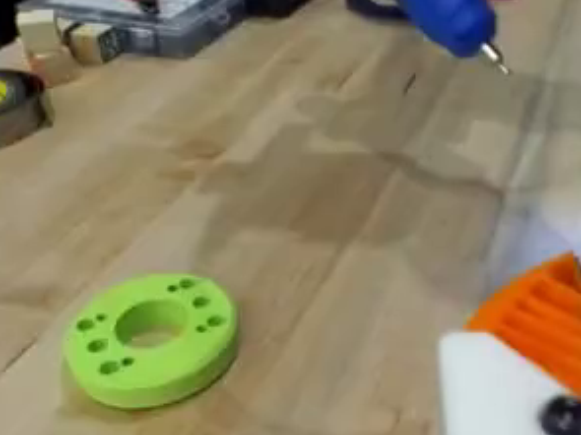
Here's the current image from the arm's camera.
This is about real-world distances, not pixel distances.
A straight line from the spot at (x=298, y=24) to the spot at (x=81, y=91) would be 24.3 cm long.
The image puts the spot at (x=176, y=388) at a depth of 36.8 cm.
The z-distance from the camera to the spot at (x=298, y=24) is 80.0 cm.
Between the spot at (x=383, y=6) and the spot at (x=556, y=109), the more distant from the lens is the spot at (x=383, y=6).
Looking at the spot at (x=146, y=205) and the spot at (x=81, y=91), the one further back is the spot at (x=81, y=91).
